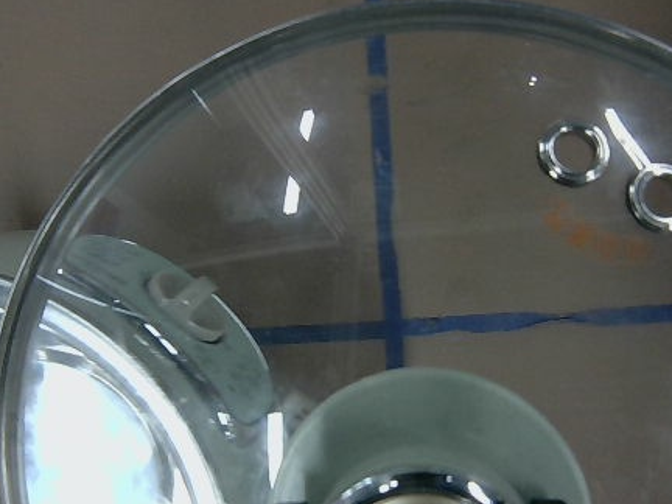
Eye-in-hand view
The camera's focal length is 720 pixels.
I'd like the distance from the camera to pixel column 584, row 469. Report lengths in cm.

38.4 centimeters

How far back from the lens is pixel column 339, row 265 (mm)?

387 millimeters

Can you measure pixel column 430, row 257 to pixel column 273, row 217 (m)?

0.085 meters

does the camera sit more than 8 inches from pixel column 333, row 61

Yes

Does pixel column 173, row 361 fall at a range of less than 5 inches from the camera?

No

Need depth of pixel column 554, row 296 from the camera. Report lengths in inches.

14.9 inches

